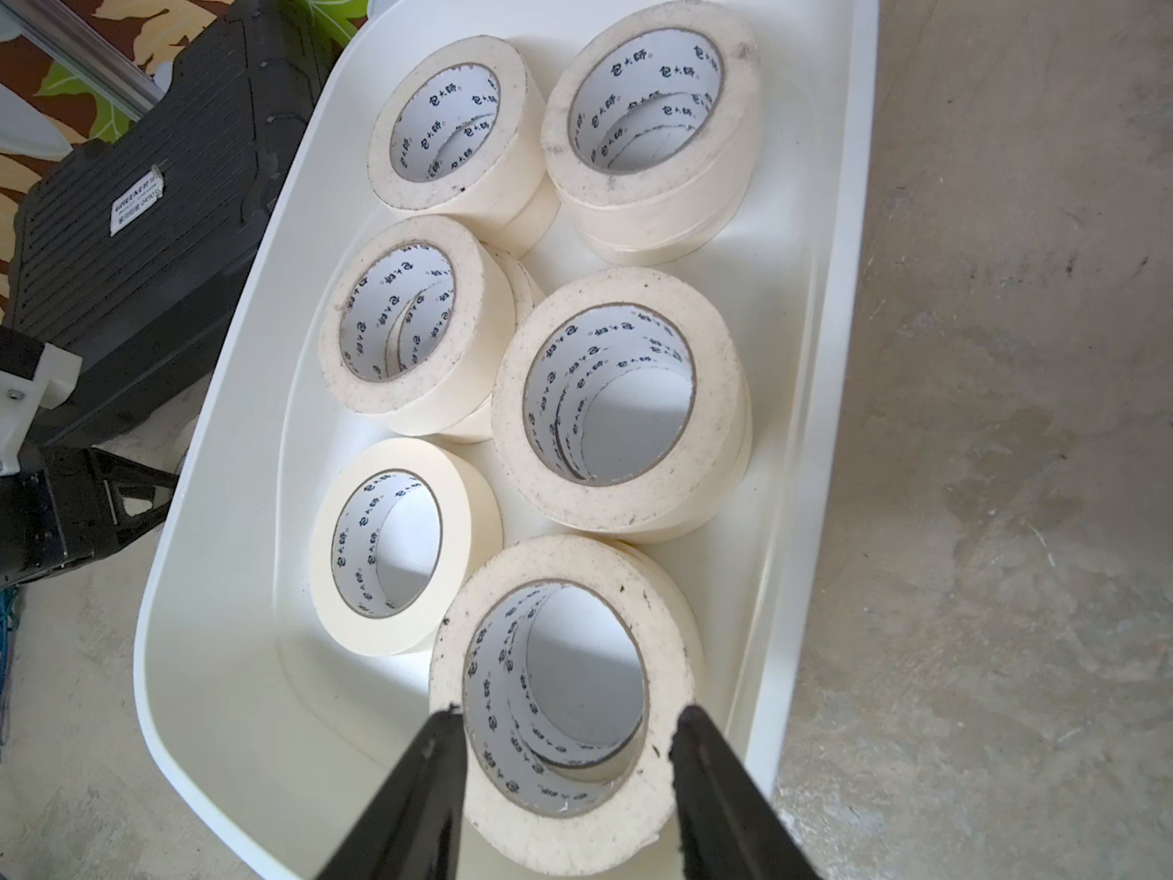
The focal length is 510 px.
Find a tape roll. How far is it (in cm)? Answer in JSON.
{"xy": [652, 107], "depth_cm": 31.9}
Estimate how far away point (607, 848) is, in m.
0.180
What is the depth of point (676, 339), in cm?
23.4
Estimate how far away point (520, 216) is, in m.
0.324
